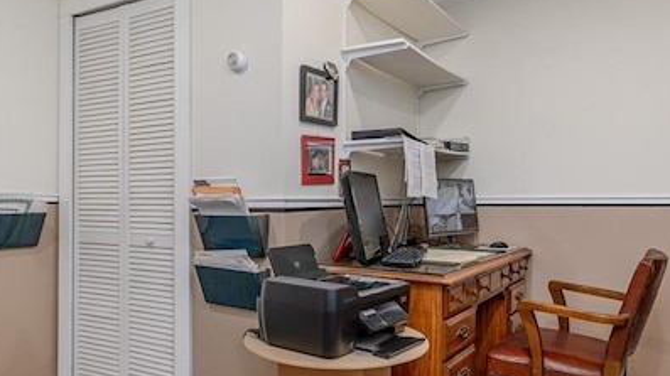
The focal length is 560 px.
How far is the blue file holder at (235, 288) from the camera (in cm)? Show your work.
Edges: (194, 267), (266, 273)
Real size ≈ 33.3 cm
Apparent size = √((266 − 194)² + (273 − 267)²) = 72 px
Depth = focal length × real size ÷ apparent size = 560 × 33.3 ÷ 72 = 259.0 cm
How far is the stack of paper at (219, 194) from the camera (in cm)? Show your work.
Edges: (188, 199), (245, 199)
Real size ≈ 26.2 cm
Apparent size = 245 − 188 = 57 px
Depth = focal length × real size ÷ apparent size = 560 × 26.2 ÷ 57 = 257.4 cm
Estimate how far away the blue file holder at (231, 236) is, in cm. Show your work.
Edges: (198, 234), (269, 235)
Real size ≈ 31.7 cm
Apparent size = √((269 − 198)² + (235 − 234)²) = 71 px
Depth = focal length × real size ÷ apparent size = 560 × 31.7 ÷ 71 = 250.0 cm
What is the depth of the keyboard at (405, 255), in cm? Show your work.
Edges: (381, 258), (423, 258)
Real size ≈ 18.7 cm
Apparent size = 423 − 381 = 42 px
Depth = focal length × real size ÷ apparent size = 560 × 18.7 ÷ 42 = 249.3 cm
